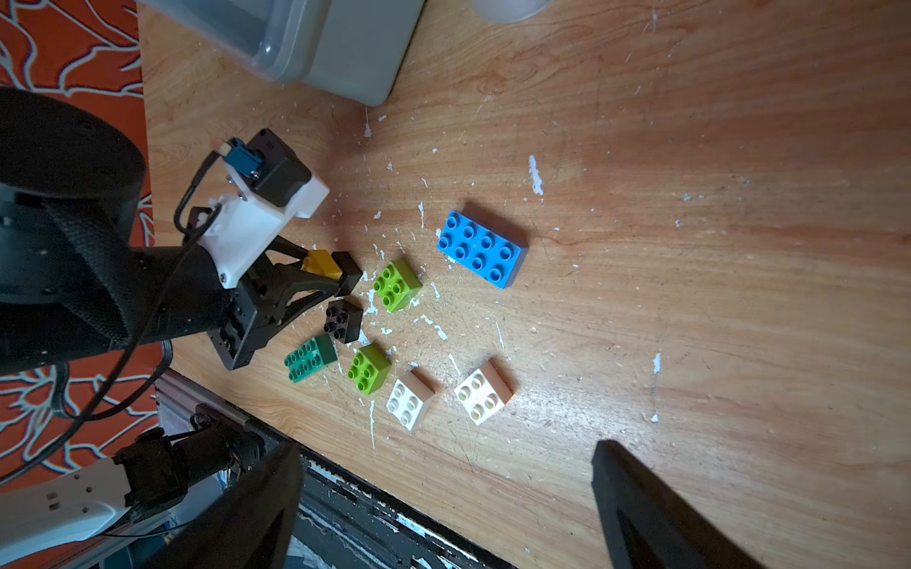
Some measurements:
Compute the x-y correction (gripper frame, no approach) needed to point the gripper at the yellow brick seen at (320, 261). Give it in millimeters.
left by 126 millimetres, down by 39 millimetres
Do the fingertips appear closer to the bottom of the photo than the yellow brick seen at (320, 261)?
yes
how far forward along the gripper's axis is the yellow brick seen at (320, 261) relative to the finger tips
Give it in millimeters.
around 223 millimetres
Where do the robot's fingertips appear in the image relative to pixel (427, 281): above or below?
below
